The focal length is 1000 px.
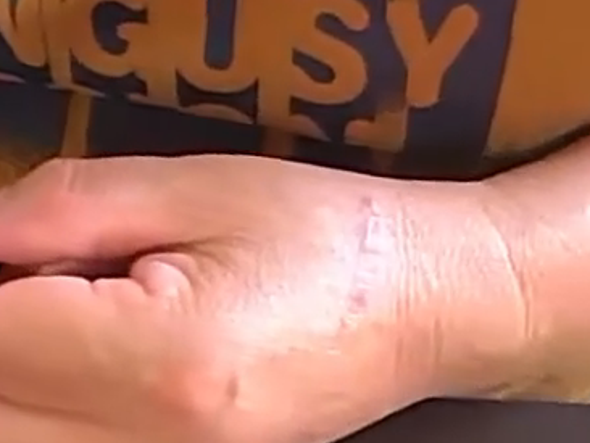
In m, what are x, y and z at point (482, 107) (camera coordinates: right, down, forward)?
(0.044, -0.027, 0.234)

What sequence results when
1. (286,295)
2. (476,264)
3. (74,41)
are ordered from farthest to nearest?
1. (74,41)
2. (476,264)
3. (286,295)

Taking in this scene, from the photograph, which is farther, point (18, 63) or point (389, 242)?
point (18, 63)

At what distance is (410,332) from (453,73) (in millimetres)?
60

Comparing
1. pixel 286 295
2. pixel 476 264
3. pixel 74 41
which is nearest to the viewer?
pixel 286 295

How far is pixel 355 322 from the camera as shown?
20.4cm

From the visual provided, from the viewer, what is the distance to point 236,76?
0.237m

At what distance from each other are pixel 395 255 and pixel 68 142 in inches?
4.28

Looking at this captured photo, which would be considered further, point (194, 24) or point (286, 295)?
point (194, 24)

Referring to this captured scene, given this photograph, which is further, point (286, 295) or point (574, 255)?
point (574, 255)

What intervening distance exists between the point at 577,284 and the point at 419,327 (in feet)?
0.135

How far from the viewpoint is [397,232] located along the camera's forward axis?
0.700 feet

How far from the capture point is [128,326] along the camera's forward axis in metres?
0.186

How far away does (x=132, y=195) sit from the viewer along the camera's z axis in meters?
0.205

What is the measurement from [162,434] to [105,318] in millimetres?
25

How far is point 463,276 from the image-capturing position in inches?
8.49

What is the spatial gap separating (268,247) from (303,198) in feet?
0.052

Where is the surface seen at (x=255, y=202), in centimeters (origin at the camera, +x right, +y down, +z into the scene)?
(-0.8, -0.4, 20.7)

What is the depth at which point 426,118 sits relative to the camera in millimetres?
237

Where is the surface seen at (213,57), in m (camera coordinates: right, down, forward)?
(-0.019, -0.039, 0.235)

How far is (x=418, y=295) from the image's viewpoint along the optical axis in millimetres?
212

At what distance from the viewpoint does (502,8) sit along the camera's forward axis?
0.705 ft
